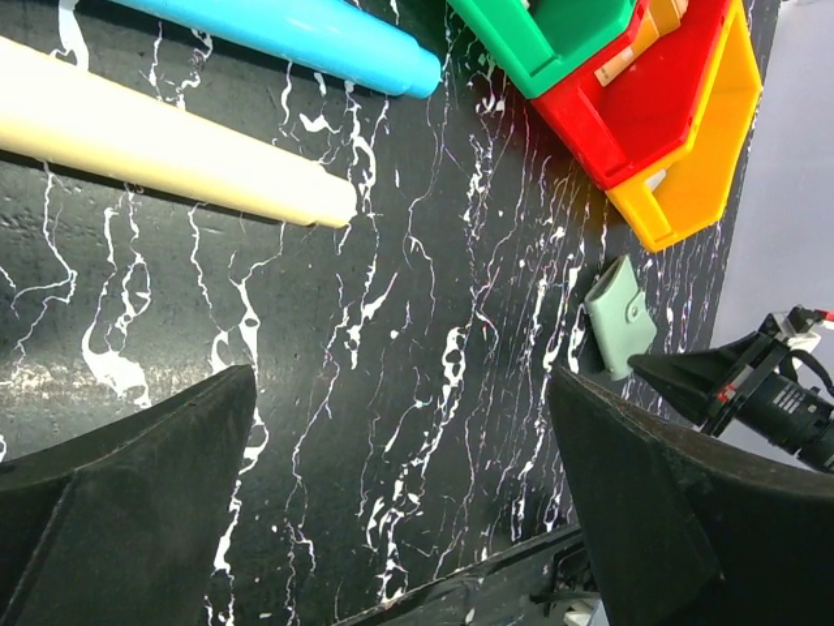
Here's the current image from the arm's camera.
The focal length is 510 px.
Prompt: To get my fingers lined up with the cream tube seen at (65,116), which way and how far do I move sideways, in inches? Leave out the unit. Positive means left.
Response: +4.4

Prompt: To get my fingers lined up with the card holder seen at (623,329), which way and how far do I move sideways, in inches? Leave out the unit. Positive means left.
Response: -8.4

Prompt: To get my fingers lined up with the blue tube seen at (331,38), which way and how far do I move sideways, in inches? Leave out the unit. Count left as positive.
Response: +1.3

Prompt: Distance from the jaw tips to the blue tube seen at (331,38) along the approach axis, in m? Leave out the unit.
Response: 0.160

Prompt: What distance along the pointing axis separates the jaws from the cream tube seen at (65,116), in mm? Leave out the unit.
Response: 75

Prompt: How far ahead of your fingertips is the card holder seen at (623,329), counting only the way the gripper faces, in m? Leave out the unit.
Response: 0.231

